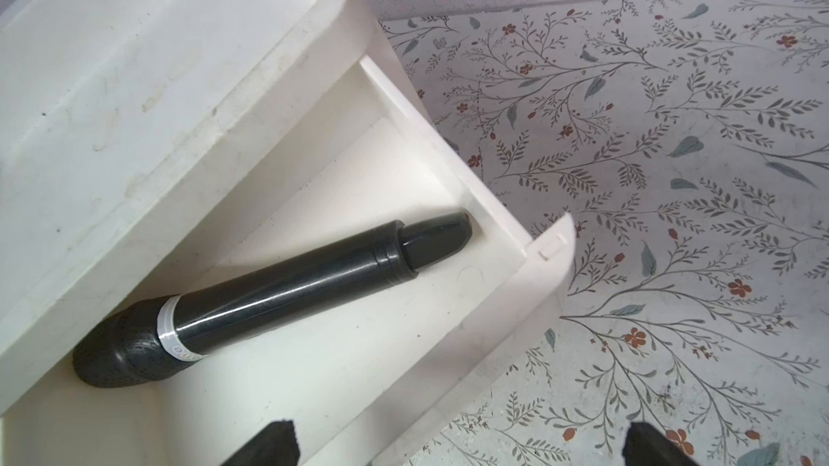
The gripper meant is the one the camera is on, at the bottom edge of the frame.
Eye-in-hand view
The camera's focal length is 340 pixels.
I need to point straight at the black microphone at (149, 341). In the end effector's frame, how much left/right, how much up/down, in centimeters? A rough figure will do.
left 17cm; down 4cm
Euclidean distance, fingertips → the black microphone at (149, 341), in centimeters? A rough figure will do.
19cm
